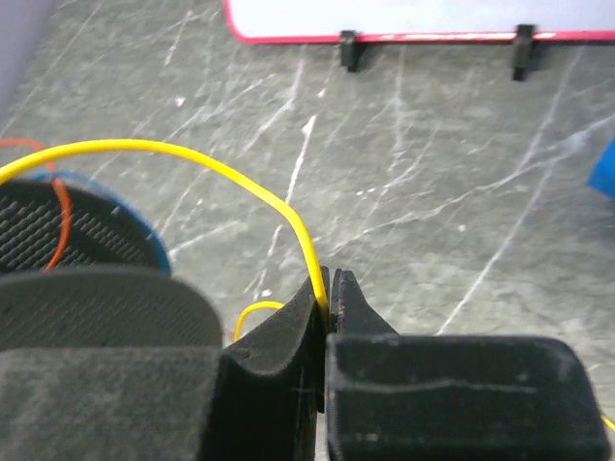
**Question:** I'd like to know which is nearer the camera: the surface at [336, 320] or the surface at [28, 147].
**Answer:** surface at [336, 320]

**Question:** I'd like to know which is nearer the camera: the surface at [395, 59] or the surface at [579, 230].
**Answer:** surface at [579, 230]

**Question:** From this vantage point, how far off is the surface at [202, 79] (cm)? Leave out the unit.
**Answer:** 49.2

**Question:** Work out which of the surface at [353, 35] and the surface at [574, 280] is closer to the camera.
**Answer:** surface at [574, 280]

